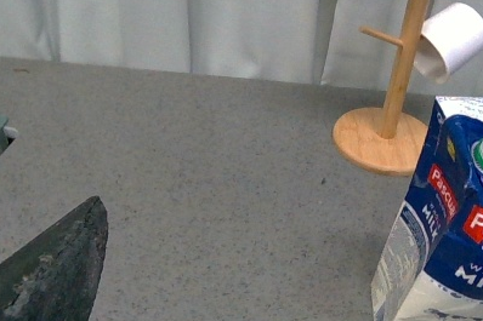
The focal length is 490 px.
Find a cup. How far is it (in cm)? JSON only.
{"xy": [456, 34], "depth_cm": 52.0}
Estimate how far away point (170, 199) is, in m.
0.503
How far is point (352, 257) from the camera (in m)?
0.453
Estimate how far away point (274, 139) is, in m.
0.601
